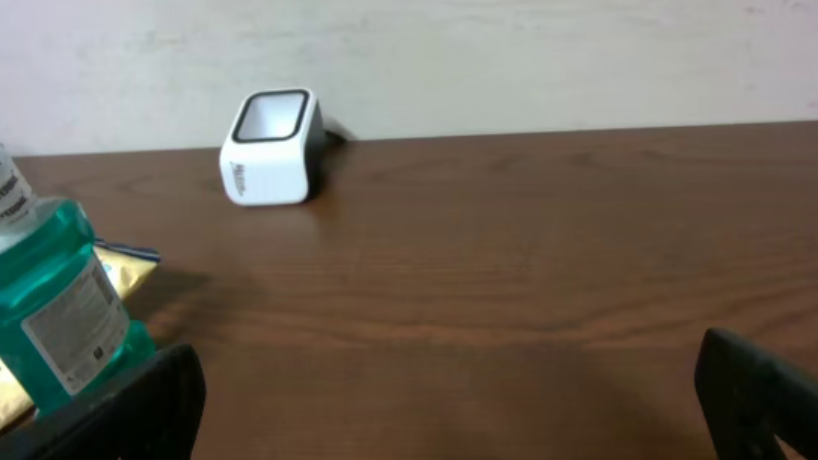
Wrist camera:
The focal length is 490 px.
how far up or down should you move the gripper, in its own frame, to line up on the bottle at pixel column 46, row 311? 8 centimetres down
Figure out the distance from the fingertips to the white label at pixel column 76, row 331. 26 centimetres
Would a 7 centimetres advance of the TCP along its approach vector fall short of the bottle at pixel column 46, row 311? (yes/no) Yes
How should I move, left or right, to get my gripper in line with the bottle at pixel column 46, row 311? Left
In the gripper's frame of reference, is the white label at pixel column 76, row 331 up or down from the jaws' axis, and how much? 10 centimetres down
